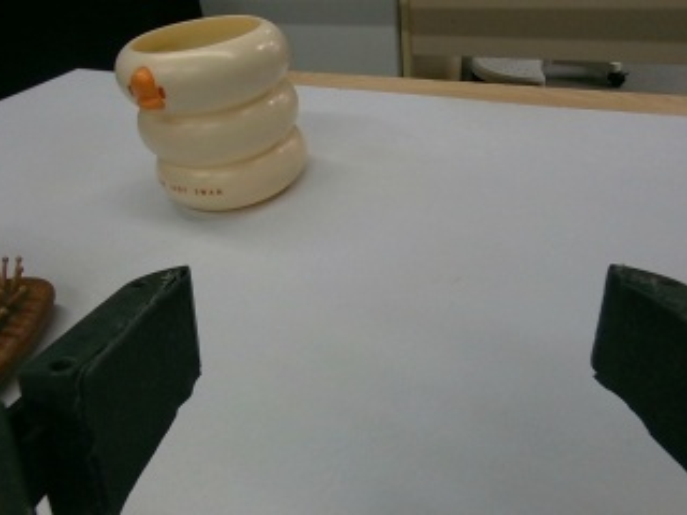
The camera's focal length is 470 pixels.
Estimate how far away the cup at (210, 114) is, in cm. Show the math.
True span ≈ 9.7 cm
Opposite edges: (139, 128), (297, 98)
Span in the image = sqrt((297 - 139)^2 + (128 - 98)^2) = 161 px
Distance = focal length * true span / span in the image = 470 * 9.7 / 161 = 28.3 cm
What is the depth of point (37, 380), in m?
0.060
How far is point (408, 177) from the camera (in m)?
0.312
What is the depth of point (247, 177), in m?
0.288
